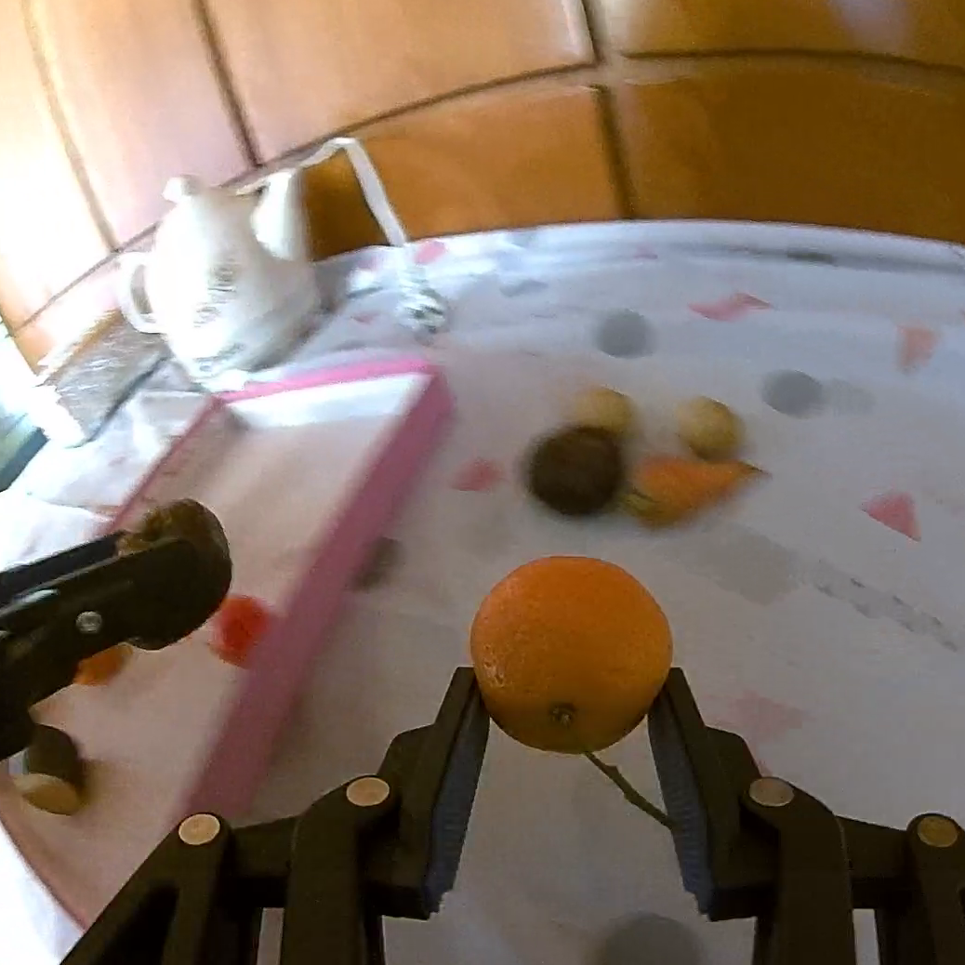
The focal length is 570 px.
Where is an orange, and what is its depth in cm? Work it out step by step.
Location: (571, 642)
Edges: (471, 654), (671, 654)
Apparent size = 671 - 471 = 200 px
True size ≈ 3.9 cm
Depth = focal length * true size / apparent size = 570 * 3.9 / 200 = 11.1 cm
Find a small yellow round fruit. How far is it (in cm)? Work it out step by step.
Location: (710, 429)
Edges: (677, 423), (742, 434)
Apparent size = sqrt((742 - 677)^2 + (434 - 423)^2) = 66 px
True size ≈ 2.8 cm
Depth = focal length * true size / apparent size = 570 * 2.8 / 66 = 24.2 cm
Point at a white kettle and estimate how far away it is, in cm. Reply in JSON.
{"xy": [225, 285], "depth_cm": 37.3}
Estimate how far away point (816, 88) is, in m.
0.282
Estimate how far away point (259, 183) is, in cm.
45.2
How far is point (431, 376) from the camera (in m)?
0.275
